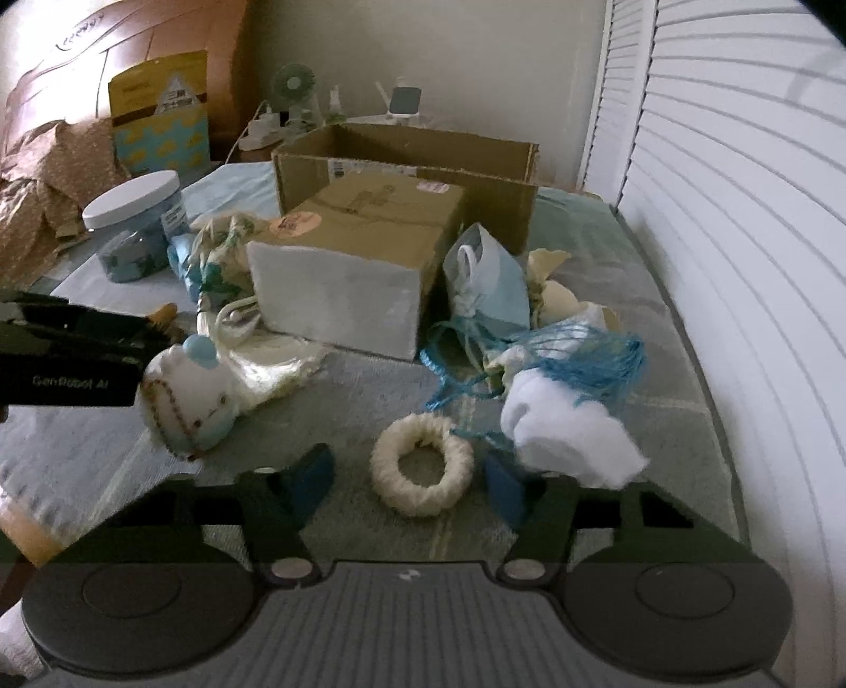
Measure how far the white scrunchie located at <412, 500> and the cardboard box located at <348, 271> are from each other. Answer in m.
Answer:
0.108
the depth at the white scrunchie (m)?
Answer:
0.143
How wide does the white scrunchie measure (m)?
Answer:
0.041
